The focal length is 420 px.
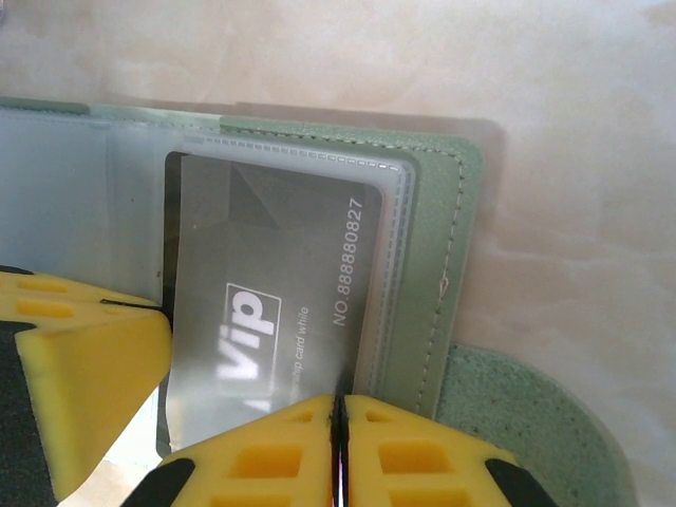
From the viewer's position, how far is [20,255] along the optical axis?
127 mm

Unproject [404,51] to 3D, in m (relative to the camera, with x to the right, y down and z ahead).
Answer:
(0.013, -0.041, 0.082)

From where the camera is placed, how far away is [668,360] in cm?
7.4

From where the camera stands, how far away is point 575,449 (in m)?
0.081

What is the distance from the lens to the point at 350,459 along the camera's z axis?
6.3 cm

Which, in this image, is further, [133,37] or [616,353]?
[133,37]

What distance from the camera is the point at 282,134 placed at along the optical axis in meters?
0.091

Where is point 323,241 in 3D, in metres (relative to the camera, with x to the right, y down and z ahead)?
(-0.003, -0.004, 0.088)

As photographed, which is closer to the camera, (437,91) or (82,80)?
(437,91)

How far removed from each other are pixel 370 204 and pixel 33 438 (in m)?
0.075

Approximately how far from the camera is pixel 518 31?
0.074 meters

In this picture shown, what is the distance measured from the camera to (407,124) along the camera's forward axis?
8.4 cm

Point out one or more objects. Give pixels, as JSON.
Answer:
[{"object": "clear pocket", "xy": [264, 254]}]

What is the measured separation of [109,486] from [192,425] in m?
0.057

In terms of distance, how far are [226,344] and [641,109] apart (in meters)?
0.096

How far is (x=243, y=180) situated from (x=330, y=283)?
30 mm

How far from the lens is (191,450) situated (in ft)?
0.218
